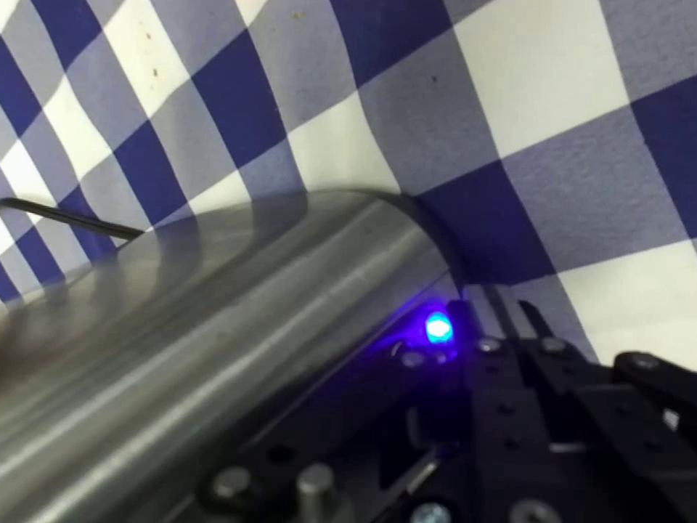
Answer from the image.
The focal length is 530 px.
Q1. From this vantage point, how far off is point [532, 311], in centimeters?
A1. around 14.6 centimeters

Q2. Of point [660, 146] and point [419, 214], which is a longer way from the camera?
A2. point [419, 214]

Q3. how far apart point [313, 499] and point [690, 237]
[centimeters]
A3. around 13.7 centimeters

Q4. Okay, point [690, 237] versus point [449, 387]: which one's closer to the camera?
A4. point [449, 387]

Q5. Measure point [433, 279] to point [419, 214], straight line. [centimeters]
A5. around 3.3 centimeters

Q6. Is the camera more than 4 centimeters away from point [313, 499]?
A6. yes

